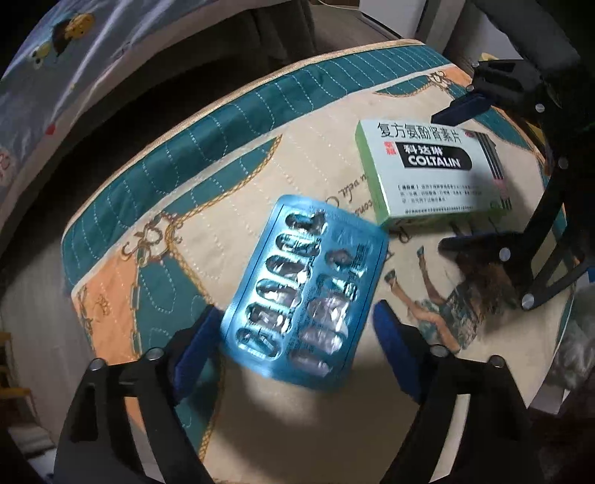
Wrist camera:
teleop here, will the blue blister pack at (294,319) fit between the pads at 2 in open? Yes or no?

no

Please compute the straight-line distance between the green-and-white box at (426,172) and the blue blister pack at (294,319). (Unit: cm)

11.5 cm

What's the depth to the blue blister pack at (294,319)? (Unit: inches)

4.3 in

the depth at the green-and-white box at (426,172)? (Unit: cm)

11.9 cm

